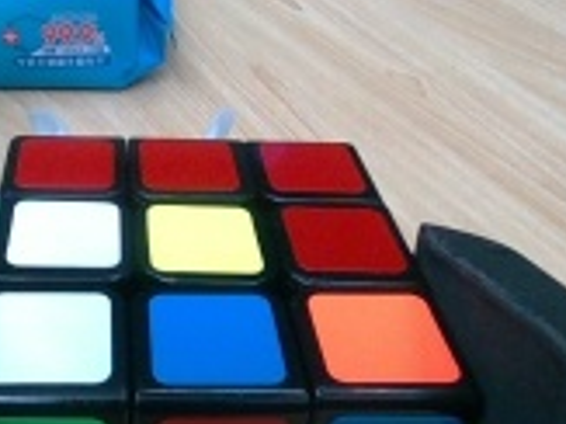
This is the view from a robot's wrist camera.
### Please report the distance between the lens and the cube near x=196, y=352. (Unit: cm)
Maybe 7.3 centimetres.

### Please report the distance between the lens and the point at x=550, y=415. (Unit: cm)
Maybe 6.9 centimetres.

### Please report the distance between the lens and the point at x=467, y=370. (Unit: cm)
Maybe 8.0 centimetres.

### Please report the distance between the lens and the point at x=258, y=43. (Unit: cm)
Maybe 36.6 centimetres.

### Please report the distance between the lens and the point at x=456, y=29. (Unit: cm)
Maybe 40.7 centimetres.

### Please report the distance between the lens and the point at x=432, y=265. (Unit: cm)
Maybe 8.9 centimetres.

